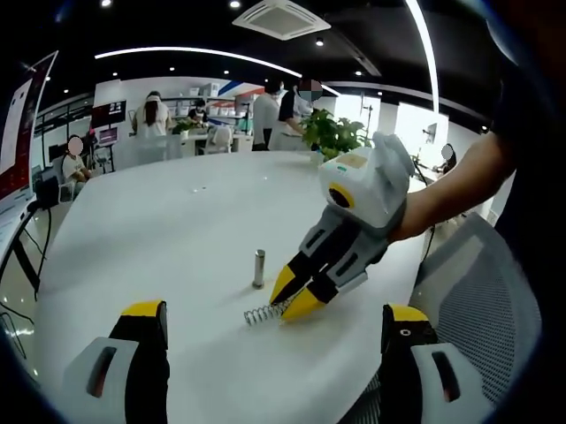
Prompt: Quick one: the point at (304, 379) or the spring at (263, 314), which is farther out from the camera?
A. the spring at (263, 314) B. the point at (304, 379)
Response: A.

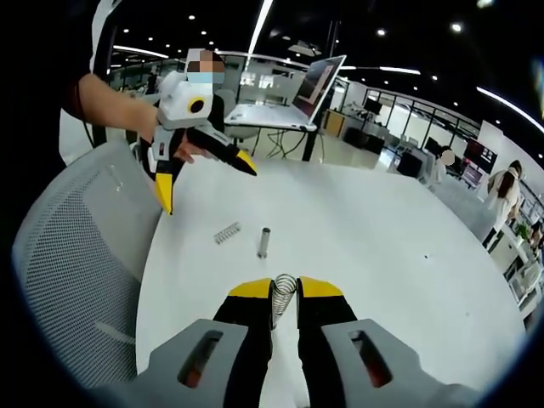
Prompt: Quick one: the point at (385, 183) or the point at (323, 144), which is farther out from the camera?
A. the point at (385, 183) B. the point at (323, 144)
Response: B.

